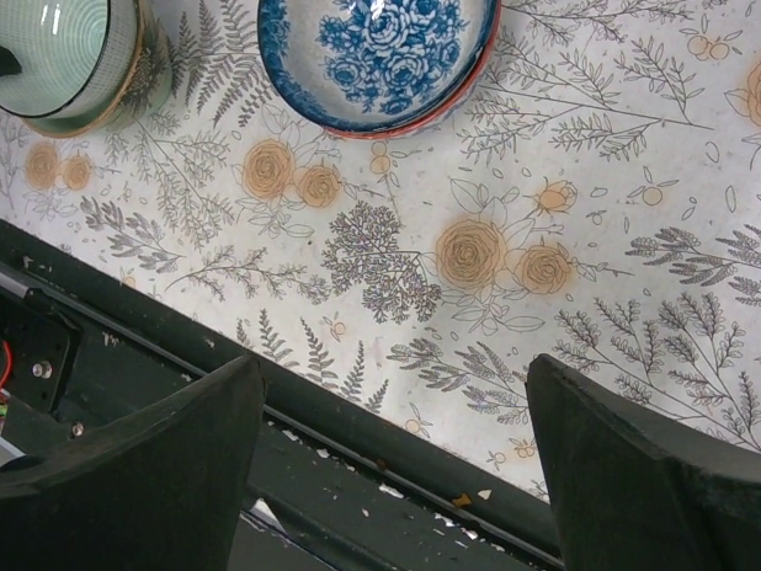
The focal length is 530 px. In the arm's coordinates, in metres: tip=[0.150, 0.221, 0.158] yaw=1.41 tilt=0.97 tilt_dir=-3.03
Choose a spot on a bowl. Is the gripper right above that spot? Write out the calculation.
Bowl: at (367, 60)
Going straight down, the gripper lands at: (500, 345)
Offset right in the image ≈ -0.065 m
Offset up in the image ≈ 0.159 m
Image right, in the arm's axes = (cos(yaw), sin(yaw)) = (cos(1.41), sin(1.41)) = (0.160, 0.987)
Image up, in the arm's axes = (-sin(yaw), cos(yaw)) = (-0.987, 0.160)
Move = offset right × image right + offset up × image up = -0.065 × (0.160, 0.987) + 0.159 × (-0.987, 0.160) = (-0.167, -0.039) m
Goal = tip + move = (0.150, 0.221) + (-0.167, -0.039) = (-0.017, 0.182) m
Distance to move = √((-0.167)² + (-0.039)²) = 0.171 m
Lined up (within 0.02 m)? 0.171 ≥ 0.02, so no
